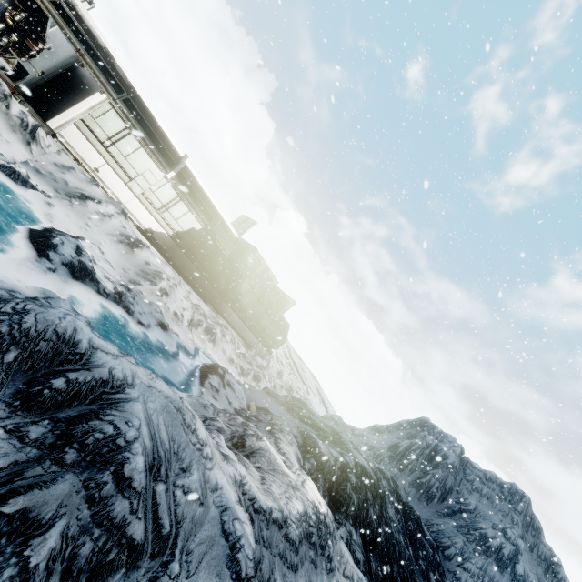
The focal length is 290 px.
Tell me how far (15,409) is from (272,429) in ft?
26.2

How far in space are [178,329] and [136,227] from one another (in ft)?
22.9

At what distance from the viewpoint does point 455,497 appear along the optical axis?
26.1 metres

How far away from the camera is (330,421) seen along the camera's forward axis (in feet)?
105

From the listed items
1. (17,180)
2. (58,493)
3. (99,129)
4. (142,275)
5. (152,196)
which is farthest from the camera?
(152,196)

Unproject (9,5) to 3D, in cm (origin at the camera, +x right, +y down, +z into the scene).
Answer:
(-1524, -1544, 1576)

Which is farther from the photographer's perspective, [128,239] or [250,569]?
[128,239]

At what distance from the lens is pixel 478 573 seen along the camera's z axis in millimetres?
19344

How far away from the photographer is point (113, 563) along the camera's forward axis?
1795 mm

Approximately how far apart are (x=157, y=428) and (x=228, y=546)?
1155 mm

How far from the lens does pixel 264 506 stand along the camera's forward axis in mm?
3543

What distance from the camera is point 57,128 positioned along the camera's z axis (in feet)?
40.8

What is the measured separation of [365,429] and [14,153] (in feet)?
125

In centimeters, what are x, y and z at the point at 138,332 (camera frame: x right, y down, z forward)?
(-435, 118, 831)

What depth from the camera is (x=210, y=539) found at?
7.93 ft

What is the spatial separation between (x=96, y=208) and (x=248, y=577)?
1218 centimetres

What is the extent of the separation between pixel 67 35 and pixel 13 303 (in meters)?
15.6

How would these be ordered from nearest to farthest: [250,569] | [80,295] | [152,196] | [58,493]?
[58,493] < [250,569] < [80,295] < [152,196]

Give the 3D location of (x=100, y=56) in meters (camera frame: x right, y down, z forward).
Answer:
(-8.44, -10.37, 12.89)

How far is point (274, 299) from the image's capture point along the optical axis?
24.1 m

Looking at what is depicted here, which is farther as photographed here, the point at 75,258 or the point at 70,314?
the point at 75,258

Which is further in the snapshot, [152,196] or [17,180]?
[152,196]

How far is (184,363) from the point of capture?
10.7 meters
